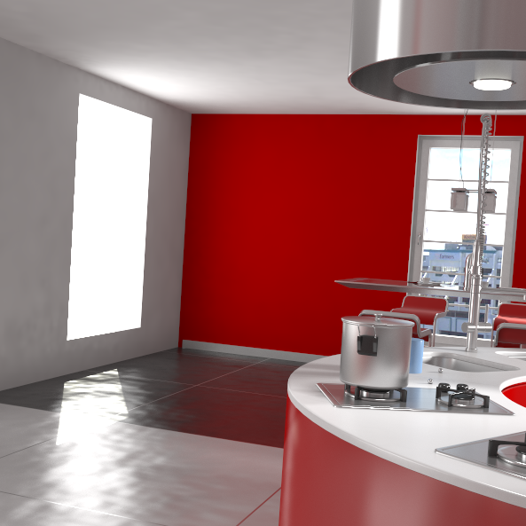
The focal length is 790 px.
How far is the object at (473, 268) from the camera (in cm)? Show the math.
Endpoints: (474, 251), (471, 290)
Physical span: about 29.2 cm
Span in pixels = sqrt((474 - 471)^2 + (290 - 251)^2) = 39 px
Distance from the camera = focal length * physical span / span in pixels = 790 * 29.2 / 39 = 591.5 cm
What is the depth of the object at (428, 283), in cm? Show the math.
Endpoints: (414, 282), (441, 284)
Physical span: about 21.2 cm
Span in pixels = sqrt((441 - 414)^2 + (284 - 282)^2) = 27 px
Distance from the camera = focal length * physical span / span in pixels = 790 * 21.2 / 27 = 620.3 cm
